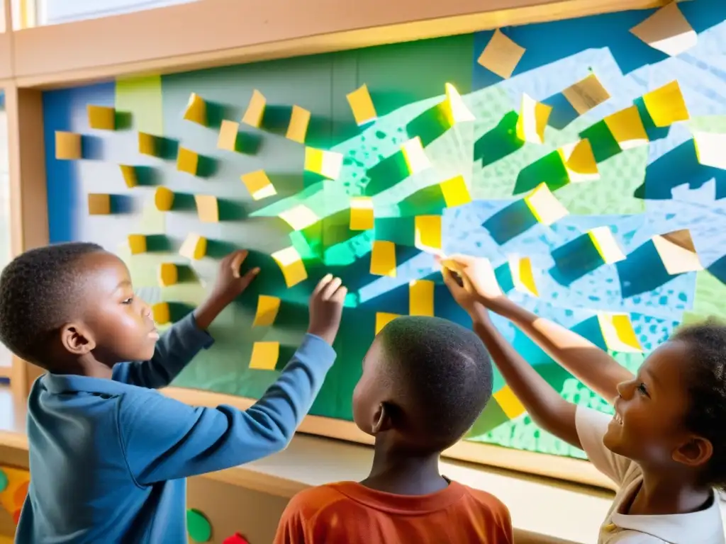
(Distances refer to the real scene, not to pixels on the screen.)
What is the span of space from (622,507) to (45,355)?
818mm

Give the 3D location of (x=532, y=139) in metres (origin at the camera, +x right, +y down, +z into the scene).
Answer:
(0.29, -0.23, 0.92)

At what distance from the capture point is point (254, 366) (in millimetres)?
1165

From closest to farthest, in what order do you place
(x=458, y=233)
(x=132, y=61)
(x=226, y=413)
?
1. (x=226, y=413)
2. (x=458, y=233)
3. (x=132, y=61)

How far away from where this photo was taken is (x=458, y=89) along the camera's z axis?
3.19ft

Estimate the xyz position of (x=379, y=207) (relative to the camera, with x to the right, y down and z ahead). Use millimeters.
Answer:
(32, -126, 1049)

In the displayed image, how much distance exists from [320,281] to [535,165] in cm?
47

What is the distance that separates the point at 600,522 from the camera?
32.4 inches

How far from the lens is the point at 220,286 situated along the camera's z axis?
3.83 ft

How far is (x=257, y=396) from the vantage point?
3.92ft

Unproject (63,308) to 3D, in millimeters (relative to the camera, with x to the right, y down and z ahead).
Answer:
(-429, 52, 771)

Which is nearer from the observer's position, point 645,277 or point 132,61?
point 645,277

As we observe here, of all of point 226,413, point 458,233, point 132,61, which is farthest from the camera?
point 132,61

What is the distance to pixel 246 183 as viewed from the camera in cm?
114

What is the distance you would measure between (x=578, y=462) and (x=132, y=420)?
727mm

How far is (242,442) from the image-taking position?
78cm

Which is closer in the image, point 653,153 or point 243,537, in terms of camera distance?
point 653,153

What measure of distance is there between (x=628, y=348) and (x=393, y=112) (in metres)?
0.59

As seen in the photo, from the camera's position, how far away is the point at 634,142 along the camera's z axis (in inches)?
34.2

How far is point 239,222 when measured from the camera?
46.4 inches

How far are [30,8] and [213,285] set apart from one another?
0.90 meters

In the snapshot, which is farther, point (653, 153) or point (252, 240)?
point (252, 240)

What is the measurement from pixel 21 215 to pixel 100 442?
884mm
